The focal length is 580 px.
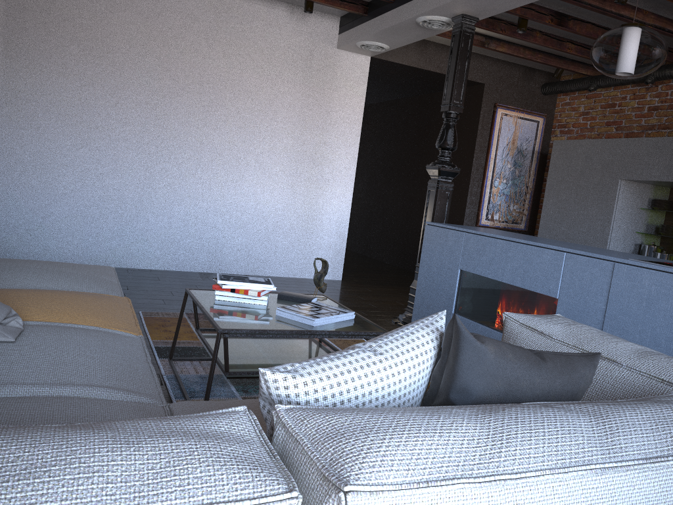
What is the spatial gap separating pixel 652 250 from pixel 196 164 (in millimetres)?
4422

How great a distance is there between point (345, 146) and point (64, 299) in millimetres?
4259

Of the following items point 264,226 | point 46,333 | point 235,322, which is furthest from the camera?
point 264,226

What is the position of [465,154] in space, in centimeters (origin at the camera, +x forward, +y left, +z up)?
(704, -156, 123)

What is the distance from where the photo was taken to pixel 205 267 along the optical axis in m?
5.82

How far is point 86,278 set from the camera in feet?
9.79

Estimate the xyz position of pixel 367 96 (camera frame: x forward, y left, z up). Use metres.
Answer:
(8.77, -0.46, 2.40)

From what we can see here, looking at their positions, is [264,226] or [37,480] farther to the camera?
[264,226]

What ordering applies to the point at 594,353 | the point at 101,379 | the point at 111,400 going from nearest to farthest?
the point at 594,353, the point at 111,400, the point at 101,379

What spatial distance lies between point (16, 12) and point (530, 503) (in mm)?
5529

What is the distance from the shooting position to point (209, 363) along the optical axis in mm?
3050

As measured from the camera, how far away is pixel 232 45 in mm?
5589

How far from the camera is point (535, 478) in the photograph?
828 millimetres

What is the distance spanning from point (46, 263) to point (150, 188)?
2474 millimetres

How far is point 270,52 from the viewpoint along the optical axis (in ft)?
18.8

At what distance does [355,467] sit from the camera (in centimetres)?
73

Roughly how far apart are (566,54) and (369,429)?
643 cm

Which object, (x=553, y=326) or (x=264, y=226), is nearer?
(x=553, y=326)

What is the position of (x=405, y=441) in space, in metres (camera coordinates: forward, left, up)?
(0.81, -0.10, -0.26)

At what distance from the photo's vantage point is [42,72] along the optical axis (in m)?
5.00

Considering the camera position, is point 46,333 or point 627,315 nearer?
point 46,333

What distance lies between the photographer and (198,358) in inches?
119

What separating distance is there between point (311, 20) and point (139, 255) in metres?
2.88
